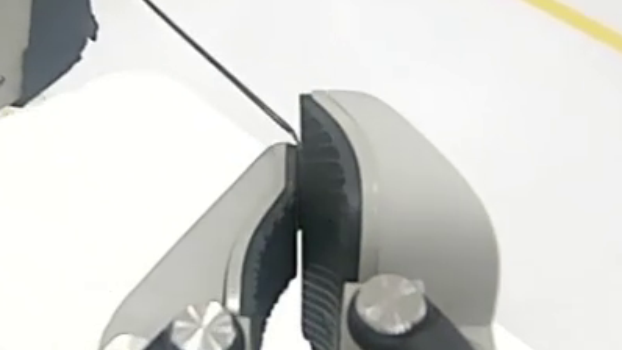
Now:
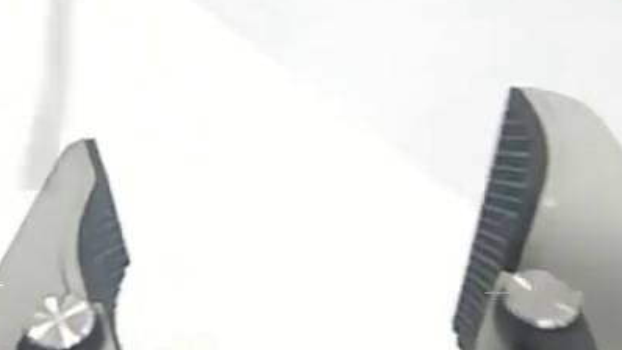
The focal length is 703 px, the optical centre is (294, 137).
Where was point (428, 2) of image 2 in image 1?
[475, 95]
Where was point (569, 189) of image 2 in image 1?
moved
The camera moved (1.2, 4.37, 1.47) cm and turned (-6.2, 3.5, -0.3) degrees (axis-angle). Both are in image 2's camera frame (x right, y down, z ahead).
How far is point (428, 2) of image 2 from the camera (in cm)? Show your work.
Match in image 1: (475, 95)
Lens distortion: small
With the camera's turn undone = (475, 95) rotated by (6.2, -3.5, 0.3) degrees = (432, 20)
Shift in y = 20 - 2 = 18 px
Pixels from centre = 20 - 137 = -117 px
Depth = (focal length * move down - pixels from centre * move ahead) / shift = (703 * 4.37 - (-117) * 1.47) / 18 = (3072.11 - (-171.99)) / 18 = 3244.1 / 18 = 180.2 cm
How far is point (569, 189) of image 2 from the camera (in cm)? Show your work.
Match in image 1: it moved, so can't triangulate
Depth: about 9.2 cm
